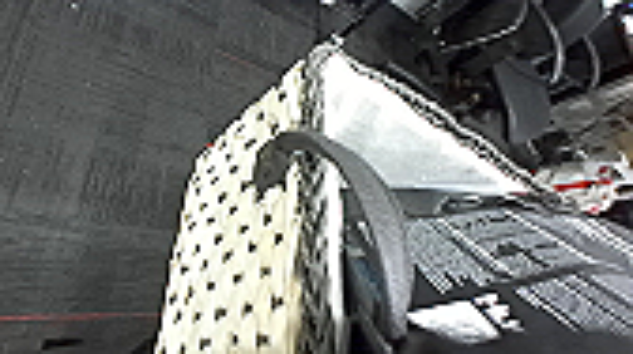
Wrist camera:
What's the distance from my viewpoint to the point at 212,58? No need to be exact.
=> Roughly 1012 millimetres.
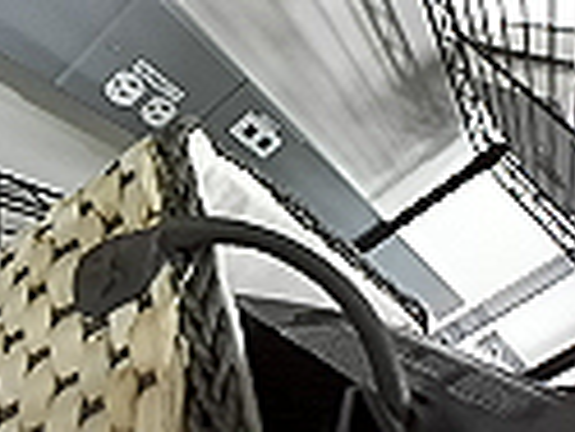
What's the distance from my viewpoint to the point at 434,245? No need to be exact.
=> Roughly 1026 millimetres.
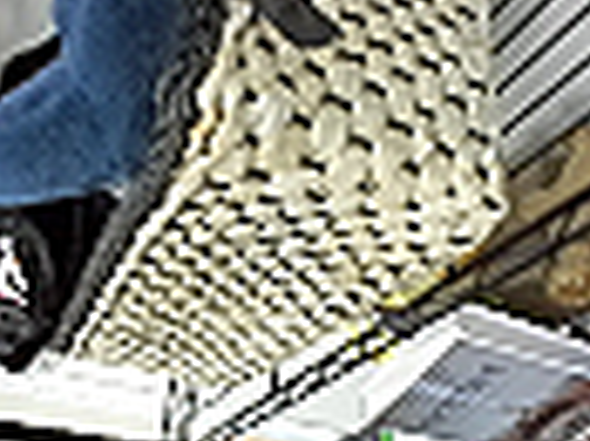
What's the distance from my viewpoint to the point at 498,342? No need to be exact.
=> Roughly 562 millimetres.
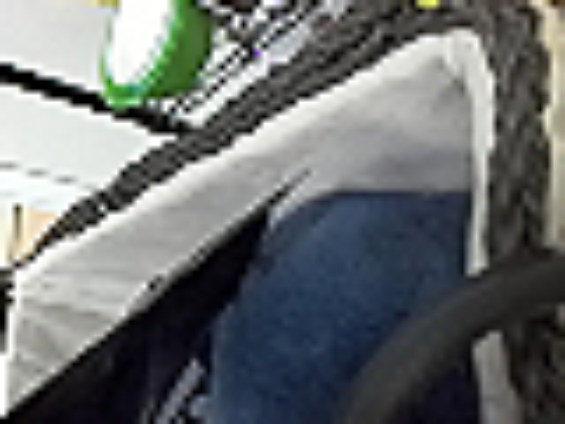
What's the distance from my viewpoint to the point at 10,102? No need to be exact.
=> Roughly 1404 millimetres.
